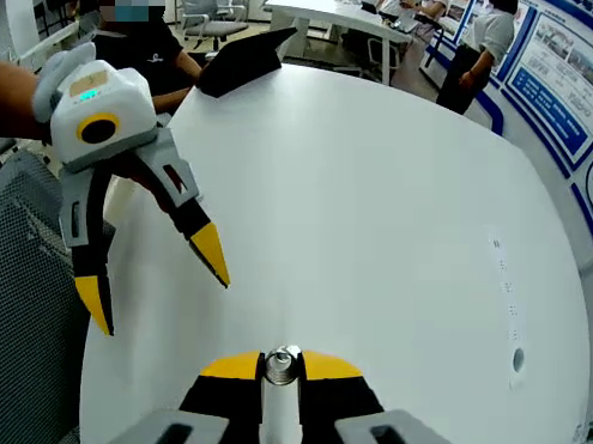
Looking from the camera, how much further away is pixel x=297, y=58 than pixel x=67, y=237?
by 2248 millimetres
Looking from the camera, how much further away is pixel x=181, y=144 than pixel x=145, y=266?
by 107 millimetres
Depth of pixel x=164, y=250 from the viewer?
Close to 250 millimetres.
